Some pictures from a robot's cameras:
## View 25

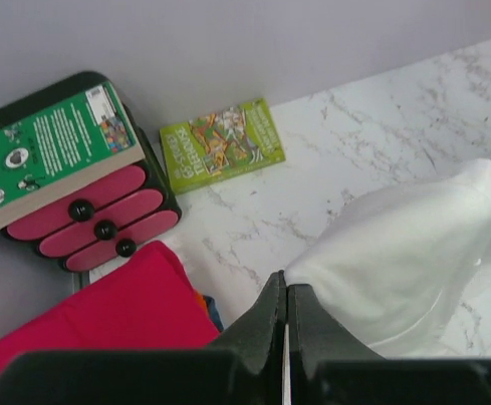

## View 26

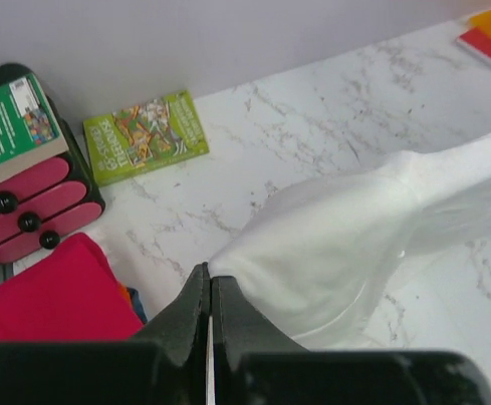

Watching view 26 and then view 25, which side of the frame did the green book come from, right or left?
Left.
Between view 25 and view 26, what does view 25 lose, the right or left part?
Right.
